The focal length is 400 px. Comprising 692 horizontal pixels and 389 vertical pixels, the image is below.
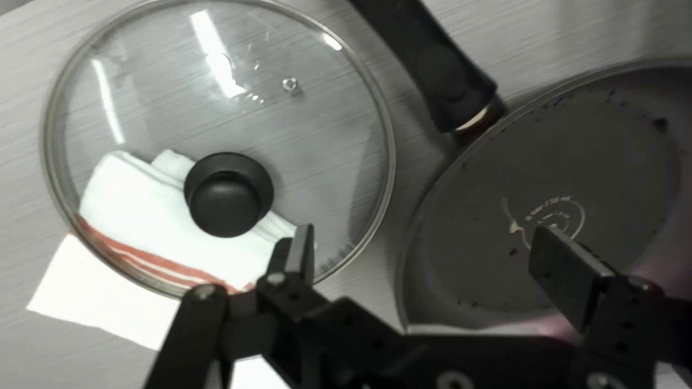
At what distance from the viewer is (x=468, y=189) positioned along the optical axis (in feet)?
1.065

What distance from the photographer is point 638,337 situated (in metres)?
0.088

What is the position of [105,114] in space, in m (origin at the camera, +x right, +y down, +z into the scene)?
(-0.165, -0.055, 0.272)

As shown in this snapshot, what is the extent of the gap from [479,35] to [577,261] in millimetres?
190

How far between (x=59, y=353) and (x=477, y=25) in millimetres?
466

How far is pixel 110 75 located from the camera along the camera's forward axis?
0.260 meters

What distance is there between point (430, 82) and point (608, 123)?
0.185m

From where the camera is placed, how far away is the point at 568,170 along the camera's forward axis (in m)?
0.325

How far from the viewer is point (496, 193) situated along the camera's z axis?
33.0 centimetres

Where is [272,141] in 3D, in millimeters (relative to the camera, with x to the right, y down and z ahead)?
(-54, -40, 291)

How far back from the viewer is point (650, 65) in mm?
248

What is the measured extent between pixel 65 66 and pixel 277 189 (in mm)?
159

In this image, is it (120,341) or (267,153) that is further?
(120,341)

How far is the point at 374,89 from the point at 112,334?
0.334 meters

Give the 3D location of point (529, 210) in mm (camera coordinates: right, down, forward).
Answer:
(158, 13, 342)

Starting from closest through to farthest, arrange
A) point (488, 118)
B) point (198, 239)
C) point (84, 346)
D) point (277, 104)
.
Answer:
point (488, 118) < point (277, 104) < point (198, 239) < point (84, 346)

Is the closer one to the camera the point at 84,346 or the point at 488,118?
the point at 488,118

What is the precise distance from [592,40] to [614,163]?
108mm

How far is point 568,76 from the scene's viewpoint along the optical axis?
28.5cm

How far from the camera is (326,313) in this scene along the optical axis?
9.5 cm

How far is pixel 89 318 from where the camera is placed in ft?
1.158

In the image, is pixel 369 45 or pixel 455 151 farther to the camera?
pixel 455 151

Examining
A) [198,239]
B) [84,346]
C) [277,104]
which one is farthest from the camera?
[84,346]
